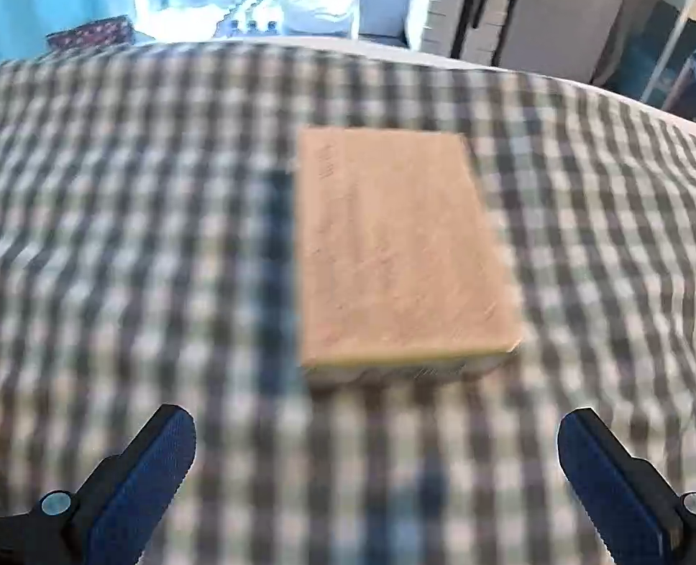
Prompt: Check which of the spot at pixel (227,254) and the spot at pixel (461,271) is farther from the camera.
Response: spot at pixel (227,254)

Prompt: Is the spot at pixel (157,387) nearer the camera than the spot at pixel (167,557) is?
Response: no

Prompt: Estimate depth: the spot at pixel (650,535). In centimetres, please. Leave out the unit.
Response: 5.5

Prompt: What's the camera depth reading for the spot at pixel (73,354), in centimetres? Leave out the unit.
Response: 14.5

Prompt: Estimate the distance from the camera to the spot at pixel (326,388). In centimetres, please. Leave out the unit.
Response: 14.6

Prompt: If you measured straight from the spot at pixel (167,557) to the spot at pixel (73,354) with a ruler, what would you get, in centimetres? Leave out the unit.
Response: 8.3

